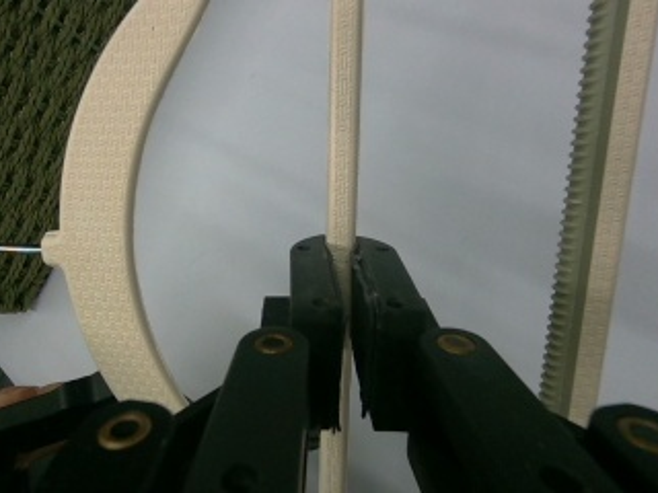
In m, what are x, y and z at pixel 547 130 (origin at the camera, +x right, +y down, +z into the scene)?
(0.095, -0.051, 0.200)

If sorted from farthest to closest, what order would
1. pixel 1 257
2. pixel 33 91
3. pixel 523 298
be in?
pixel 1 257, pixel 33 91, pixel 523 298

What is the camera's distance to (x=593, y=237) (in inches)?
3.40

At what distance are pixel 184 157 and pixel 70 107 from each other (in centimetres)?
7.3

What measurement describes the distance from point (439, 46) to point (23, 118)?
0.231 meters

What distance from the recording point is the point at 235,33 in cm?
28.0

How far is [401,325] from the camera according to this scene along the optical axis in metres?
0.074

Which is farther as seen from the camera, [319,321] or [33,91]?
[33,91]

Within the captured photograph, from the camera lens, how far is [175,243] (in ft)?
0.881

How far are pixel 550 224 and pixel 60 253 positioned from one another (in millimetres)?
181

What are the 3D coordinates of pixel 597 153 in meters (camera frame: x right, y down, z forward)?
(0.049, -0.017, 0.085)

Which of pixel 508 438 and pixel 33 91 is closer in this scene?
pixel 508 438

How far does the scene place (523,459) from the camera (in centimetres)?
5.0

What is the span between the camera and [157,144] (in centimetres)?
28.9

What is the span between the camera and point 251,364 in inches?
2.46

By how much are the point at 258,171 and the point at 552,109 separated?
0.149 meters

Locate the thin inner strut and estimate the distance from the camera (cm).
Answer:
(342, 132), 9.0 cm

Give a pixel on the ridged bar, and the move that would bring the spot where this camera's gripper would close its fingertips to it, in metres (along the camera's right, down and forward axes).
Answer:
[603, 194], offset (0.048, -0.016, -0.028)

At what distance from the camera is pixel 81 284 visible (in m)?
0.085
